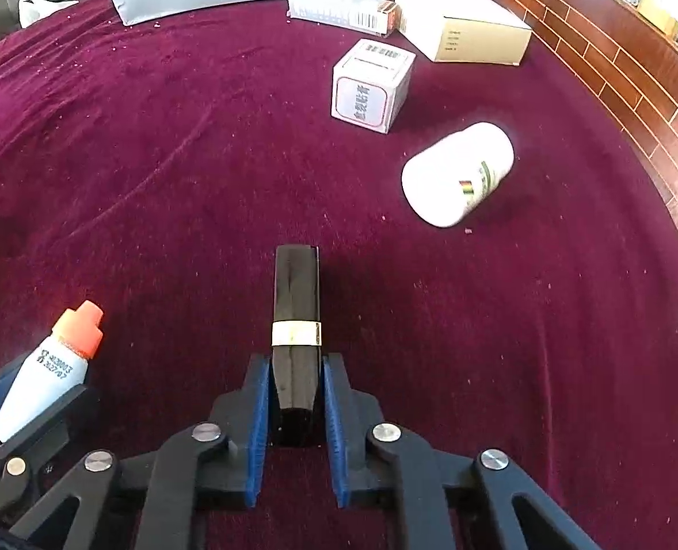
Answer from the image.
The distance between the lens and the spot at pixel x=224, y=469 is 0.067 metres.
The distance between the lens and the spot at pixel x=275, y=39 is 0.239 metres.
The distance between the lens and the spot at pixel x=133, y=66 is 0.223 metres.
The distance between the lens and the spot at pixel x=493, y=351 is 0.137 metres.
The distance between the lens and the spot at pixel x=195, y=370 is 0.125 metres.
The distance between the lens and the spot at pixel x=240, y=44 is 0.235 metres.
